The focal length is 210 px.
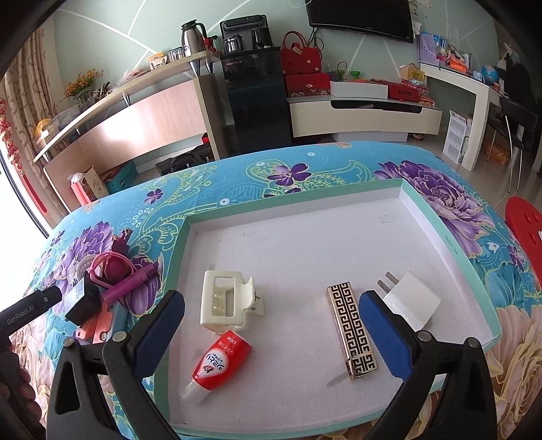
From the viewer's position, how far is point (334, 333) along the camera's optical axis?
15.0 cm

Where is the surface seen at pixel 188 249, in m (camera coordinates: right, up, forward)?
(-0.096, -0.020, 0.233)

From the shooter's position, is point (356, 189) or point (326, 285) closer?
point (326, 285)

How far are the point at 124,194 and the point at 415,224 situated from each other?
21.57 inches

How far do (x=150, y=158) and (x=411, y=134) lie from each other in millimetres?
2210

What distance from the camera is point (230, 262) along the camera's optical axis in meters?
0.221

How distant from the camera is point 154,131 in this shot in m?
1.167

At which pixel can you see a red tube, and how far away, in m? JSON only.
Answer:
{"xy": [220, 362], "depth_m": 0.130}

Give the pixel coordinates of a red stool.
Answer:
[525,223]

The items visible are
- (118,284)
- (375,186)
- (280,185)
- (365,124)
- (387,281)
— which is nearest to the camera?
(387,281)

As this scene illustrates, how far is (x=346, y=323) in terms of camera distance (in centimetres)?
14.0

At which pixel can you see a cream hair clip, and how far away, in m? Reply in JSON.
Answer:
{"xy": [227, 301], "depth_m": 0.160}

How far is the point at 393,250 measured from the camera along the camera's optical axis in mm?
194

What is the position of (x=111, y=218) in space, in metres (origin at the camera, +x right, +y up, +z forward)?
(-0.320, 0.029, 0.328)

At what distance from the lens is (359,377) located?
4.61 inches

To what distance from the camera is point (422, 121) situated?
1.112 meters

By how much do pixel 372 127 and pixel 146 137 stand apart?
5.191 feet

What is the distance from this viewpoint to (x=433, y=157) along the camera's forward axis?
0.321 meters

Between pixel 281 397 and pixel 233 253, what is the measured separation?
0.512 ft

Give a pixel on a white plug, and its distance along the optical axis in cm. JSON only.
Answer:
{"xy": [410, 298], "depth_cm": 13.1}

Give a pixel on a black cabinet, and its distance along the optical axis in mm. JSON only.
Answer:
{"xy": [257, 102], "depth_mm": 1007}

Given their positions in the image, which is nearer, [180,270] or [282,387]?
[282,387]

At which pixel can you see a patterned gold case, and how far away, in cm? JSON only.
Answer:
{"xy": [352, 332], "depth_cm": 13.4}
